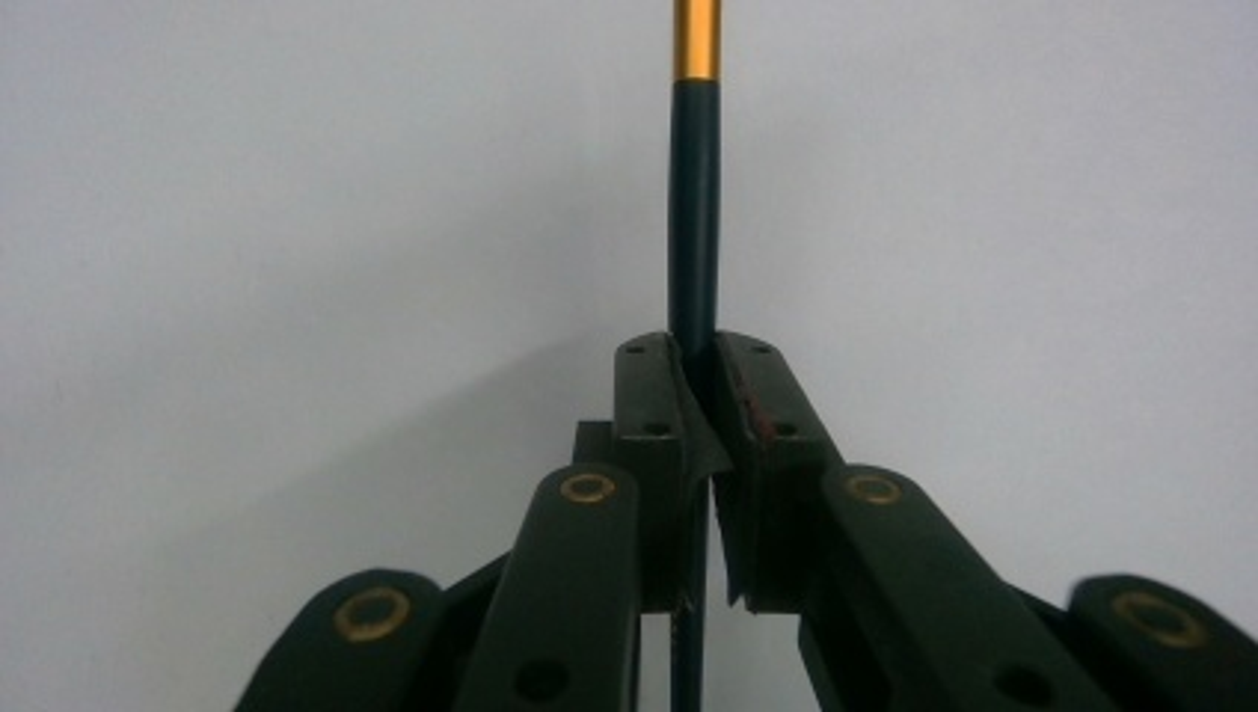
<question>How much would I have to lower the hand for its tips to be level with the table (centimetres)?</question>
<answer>2.5cm</answer>
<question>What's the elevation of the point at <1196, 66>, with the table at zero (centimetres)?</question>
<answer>0.0cm</answer>
